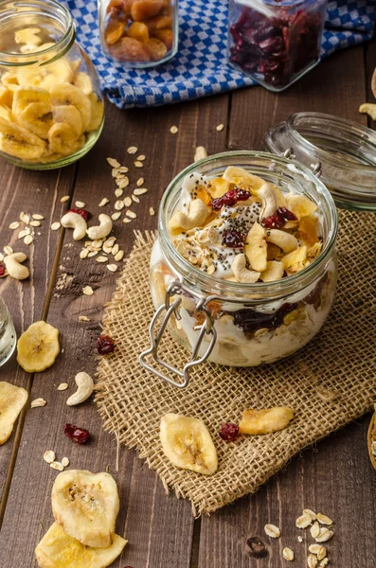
Given the spot at pixel [80, 199] and the dried cranberry at [229, 199], return the one farther from the camera.

spot at pixel [80, 199]

Who is nearer to the camera, the spot at pixel [277, 107] or the scattered cashew nut at [191, 218]?

scattered cashew nut at [191, 218]

How far away from the viewer does the spot at pixel [12, 232] sit in m? Number only.

0.759

